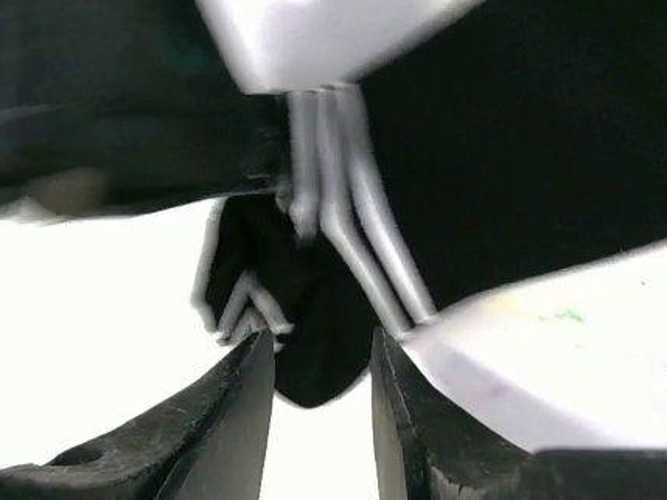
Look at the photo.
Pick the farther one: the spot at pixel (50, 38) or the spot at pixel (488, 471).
the spot at pixel (50, 38)
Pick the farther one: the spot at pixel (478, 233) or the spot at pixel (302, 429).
the spot at pixel (302, 429)
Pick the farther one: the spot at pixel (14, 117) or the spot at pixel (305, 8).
the spot at pixel (305, 8)
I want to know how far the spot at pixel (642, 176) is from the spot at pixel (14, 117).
14.3 centimetres
